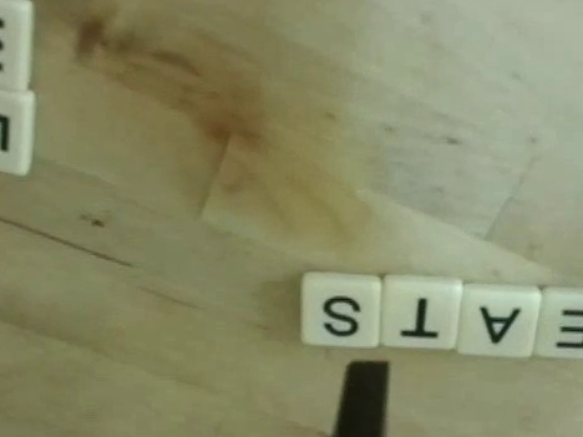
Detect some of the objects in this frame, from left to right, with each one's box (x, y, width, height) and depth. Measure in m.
white letter tile: [301, 273, 81, 76]; 0.217 m
white letter tile: [382, 275, 81, 75]; 0.217 m
white letter tile: [457, 284, 85, 73]; 0.219 m

